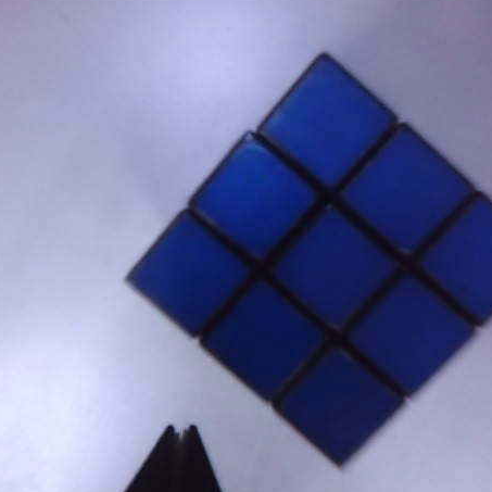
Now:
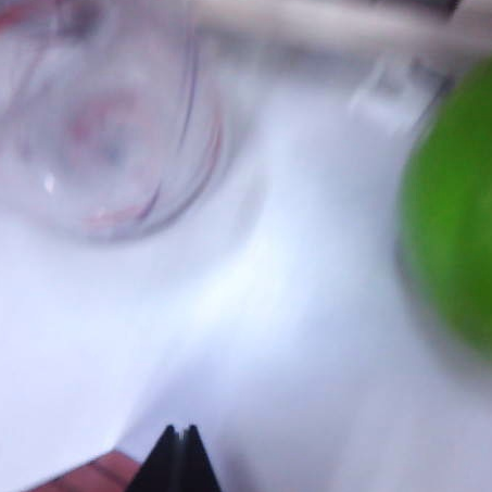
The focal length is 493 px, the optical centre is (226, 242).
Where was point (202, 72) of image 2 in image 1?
out of view
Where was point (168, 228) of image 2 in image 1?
out of view
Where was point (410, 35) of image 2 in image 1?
out of view
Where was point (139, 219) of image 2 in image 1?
out of view
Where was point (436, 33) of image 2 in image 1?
out of view
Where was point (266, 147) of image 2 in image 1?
out of view
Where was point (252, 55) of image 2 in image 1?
out of view
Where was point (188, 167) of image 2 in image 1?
out of view
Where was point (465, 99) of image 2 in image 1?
out of view
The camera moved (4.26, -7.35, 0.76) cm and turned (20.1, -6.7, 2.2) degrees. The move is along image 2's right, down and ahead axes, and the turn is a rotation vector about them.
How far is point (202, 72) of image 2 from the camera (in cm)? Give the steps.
Match in image 1: out of view, so can't triangulate
Depth by eye ≈ 16.0 cm
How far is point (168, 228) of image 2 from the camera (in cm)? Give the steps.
Match in image 1: out of view, so can't triangulate
Depth by eye ≈ 16.0 cm
